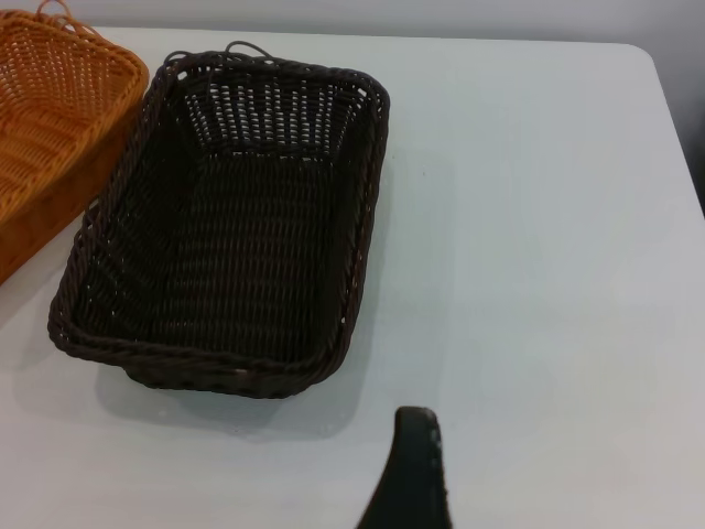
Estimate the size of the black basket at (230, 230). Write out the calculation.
True size ~ 29.7 cm
Edge pixels: (183, 389), (270, 57)
Size in pixels = sqrt((270 - 183)**2 + (389 - 57)**2) = 343 px
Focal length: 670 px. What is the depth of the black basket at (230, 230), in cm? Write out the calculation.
Depth = focal length * true size / size in pixels = 670 * 29.7 / 343 = 58.0 cm
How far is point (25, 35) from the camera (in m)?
0.66
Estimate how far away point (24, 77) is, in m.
0.68
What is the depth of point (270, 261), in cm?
57.6
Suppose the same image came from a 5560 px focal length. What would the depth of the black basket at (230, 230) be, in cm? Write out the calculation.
Depth = focal length * true size / size in pixels = 5560 * 29.7 / 343 = 481.4 cm
